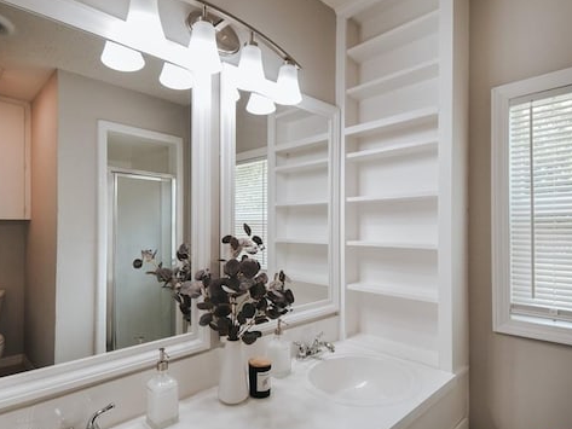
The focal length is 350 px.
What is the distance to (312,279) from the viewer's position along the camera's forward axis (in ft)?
6.09

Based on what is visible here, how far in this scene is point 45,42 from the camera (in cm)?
95

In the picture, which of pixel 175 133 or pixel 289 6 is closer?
pixel 175 133

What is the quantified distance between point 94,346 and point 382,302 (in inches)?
57.2

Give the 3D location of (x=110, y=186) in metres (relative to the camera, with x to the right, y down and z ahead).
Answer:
(-0.56, -0.09, 1.07)

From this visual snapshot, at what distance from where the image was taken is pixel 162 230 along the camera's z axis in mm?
1220

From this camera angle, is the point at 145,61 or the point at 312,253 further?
the point at 312,253

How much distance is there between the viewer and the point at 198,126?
131cm

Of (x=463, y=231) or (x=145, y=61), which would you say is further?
(x=463, y=231)

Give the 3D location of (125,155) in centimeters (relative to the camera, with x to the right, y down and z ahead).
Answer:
(-53, -20, 112)

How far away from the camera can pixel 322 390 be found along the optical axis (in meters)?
1.49

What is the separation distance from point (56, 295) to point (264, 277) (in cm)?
64

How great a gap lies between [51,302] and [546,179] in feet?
6.40

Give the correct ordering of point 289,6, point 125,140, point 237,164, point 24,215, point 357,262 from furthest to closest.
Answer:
point 357,262, point 289,6, point 237,164, point 125,140, point 24,215

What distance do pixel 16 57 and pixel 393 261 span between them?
179 centimetres

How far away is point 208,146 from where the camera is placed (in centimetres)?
134

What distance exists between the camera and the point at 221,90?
1.38 m

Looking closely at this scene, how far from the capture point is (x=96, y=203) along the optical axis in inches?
40.9

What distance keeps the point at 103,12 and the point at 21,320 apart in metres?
0.94

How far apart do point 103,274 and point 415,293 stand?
1.42 meters

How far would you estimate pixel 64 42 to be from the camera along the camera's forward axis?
983mm

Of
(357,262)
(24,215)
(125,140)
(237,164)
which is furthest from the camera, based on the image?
(357,262)

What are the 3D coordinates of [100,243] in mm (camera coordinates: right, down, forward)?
(-581, 91, 1057)
